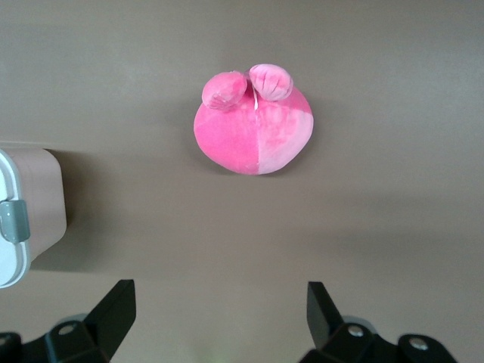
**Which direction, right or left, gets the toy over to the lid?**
Left

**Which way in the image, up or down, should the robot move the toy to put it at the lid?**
Down

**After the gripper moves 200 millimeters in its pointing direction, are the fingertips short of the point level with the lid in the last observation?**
Yep

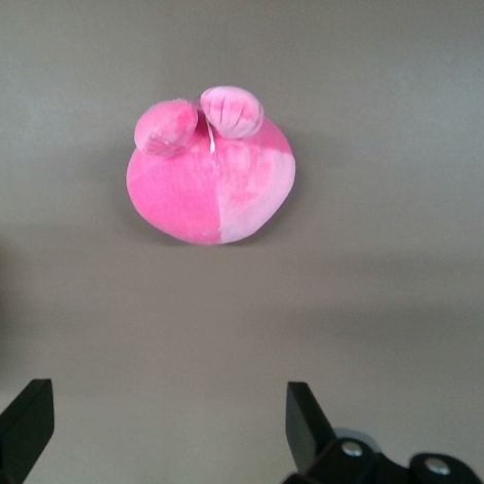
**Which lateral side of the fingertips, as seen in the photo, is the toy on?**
Right

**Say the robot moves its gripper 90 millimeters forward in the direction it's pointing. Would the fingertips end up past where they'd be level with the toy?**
Nope

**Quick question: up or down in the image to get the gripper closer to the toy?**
Up

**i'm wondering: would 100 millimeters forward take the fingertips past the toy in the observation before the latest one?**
Nope

